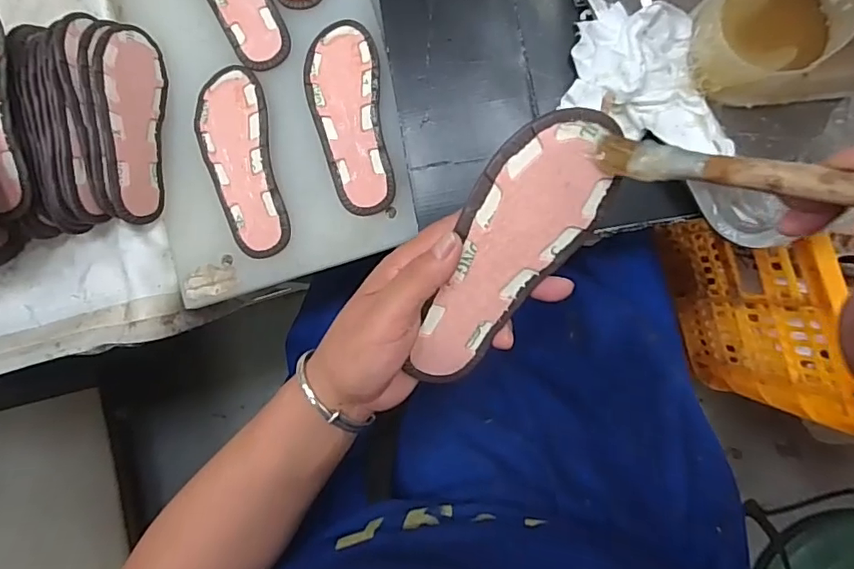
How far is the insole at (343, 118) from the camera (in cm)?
48.4
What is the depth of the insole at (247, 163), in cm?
48.9
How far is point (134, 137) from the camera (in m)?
0.47
